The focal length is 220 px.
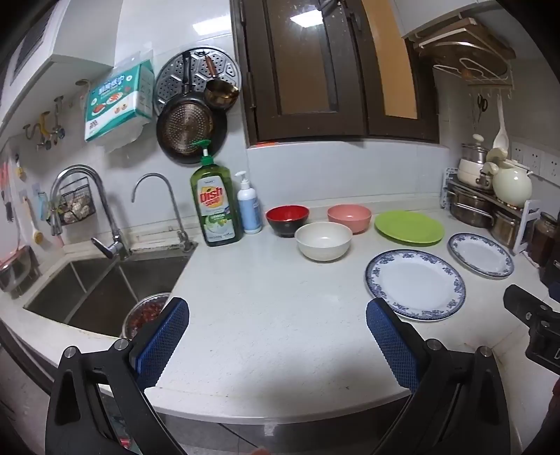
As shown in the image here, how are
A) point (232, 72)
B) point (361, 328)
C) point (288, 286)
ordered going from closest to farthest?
point (361, 328) < point (288, 286) < point (232, 72)

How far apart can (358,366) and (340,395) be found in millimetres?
51

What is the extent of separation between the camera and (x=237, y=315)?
0.349 m

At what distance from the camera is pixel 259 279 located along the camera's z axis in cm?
43.8

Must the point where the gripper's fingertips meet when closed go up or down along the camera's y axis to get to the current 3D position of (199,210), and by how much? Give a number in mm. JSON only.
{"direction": "up", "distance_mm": 107}

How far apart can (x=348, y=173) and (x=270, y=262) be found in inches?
15.10

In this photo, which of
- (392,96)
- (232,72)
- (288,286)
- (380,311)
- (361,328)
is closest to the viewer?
(380,311)

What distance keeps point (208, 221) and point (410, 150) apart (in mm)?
696

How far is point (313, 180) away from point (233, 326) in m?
0.492

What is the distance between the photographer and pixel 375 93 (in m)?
0.568

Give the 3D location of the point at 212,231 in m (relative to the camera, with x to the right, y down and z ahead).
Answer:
(-0.176, -0.016, 0.571)

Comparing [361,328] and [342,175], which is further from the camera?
[342,175]

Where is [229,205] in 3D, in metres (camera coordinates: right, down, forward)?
(-0.128, -0.085, 0.559)

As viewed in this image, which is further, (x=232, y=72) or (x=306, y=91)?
(x=306, y=91)

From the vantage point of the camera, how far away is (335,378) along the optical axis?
22.4 cm

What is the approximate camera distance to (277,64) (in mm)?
531

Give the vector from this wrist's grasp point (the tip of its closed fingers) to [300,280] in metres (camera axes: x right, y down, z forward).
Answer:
(0.047, 0.051, 0.290)

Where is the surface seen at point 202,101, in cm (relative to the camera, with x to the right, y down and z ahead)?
(-20.6, -37.5, 48.2)

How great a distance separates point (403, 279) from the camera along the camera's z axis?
14.55 inches

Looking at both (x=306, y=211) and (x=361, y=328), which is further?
(x=306, y=211)

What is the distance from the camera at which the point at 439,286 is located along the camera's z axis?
0.325 meters

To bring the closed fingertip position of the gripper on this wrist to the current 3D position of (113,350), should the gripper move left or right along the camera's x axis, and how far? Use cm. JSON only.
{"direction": "left", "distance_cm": 6.5}

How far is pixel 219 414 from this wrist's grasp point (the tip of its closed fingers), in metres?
0.203

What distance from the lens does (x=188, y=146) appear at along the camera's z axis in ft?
1.757

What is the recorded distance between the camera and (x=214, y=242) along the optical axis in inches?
23.11

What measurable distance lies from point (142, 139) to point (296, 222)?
0.564 m

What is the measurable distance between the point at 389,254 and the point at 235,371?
1.266 feet
